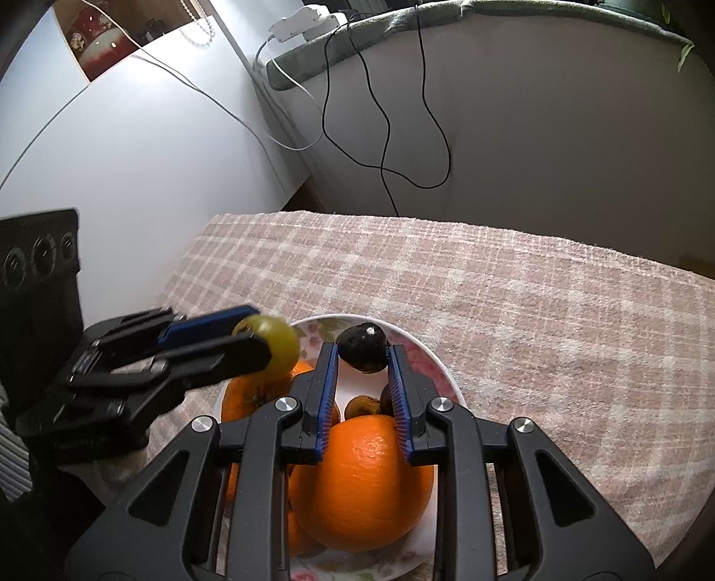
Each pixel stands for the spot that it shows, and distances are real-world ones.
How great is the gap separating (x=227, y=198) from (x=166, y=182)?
145mm

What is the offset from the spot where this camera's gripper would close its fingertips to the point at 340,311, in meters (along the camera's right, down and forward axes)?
(-0.017, -0.013, 0.094)

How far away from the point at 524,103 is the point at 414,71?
0.180 meters

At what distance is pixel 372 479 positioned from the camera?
8.0cm

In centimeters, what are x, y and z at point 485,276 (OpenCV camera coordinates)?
(9.4, -0.4, 19.0)

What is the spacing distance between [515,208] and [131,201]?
0.716m

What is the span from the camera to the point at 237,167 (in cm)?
50.7

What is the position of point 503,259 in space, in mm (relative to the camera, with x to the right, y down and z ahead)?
(111, -17, 191)

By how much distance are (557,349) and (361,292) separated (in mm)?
157

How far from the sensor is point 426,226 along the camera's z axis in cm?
24.4

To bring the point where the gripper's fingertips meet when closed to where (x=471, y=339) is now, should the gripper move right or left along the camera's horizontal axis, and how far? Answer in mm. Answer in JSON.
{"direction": "right", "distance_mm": 73}

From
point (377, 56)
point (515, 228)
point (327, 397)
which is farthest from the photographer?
point (515, 228)

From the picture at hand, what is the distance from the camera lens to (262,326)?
0.116 meters

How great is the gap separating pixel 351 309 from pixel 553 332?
6.06 inches

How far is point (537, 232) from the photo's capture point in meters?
0.482

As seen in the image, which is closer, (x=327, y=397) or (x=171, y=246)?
(x=327, y=397)

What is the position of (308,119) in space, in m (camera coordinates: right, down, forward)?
(-0.112, -0.352, 0.514)

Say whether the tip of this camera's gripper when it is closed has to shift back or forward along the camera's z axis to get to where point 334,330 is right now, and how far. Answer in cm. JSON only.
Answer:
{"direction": "forward", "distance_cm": 4.9}

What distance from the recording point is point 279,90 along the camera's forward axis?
460 mm

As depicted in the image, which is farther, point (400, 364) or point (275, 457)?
point (400, 364)

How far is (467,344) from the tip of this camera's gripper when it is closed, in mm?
80

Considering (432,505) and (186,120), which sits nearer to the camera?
(432,505)

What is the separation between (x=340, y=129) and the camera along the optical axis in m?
0.491

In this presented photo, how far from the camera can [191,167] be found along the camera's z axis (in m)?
0.419

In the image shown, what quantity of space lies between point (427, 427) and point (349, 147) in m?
0.557

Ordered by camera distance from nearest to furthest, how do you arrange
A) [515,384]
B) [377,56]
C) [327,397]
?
[327,397]
[515,384]
[377,56]

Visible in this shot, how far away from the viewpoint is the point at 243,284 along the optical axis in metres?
0.297
